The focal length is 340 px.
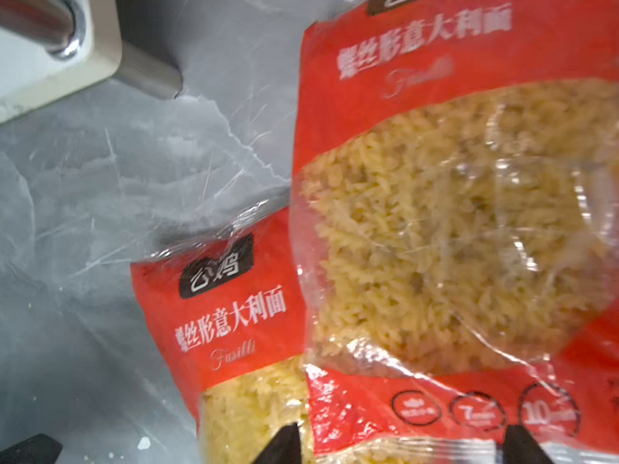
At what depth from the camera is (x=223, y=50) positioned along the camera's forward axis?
26.2 cm

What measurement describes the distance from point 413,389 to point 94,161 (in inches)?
11.77

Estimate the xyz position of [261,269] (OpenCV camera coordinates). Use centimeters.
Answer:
(-2.2, 1.9, 19.0)

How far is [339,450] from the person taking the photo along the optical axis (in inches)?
6.34

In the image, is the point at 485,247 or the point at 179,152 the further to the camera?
the point at 179,152

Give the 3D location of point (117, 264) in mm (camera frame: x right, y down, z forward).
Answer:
(-141, 25, 310)

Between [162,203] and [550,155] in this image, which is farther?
[162,203]

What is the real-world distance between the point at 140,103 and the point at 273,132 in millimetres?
116

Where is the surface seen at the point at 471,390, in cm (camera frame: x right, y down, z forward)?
(6.2, 5.8, 11.8)

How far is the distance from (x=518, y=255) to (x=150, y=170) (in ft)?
0.874

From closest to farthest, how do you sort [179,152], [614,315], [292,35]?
[614,315], [292,35], [179,152]

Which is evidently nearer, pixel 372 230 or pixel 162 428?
pixel 372 230

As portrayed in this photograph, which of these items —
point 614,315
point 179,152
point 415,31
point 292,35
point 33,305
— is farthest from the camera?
point 33,305

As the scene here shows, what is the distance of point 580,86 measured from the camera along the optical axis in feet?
0.313

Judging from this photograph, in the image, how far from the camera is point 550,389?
0.338 feet

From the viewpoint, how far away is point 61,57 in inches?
8.79

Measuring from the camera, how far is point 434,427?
0.422 ft

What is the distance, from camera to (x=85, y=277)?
0.326 meters

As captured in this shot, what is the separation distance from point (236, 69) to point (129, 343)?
0.687 ft

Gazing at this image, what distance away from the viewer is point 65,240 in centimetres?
33.6

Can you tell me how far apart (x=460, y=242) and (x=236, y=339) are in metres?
0.126

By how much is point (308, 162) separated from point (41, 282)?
293 mm

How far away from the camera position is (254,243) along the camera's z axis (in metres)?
0.200
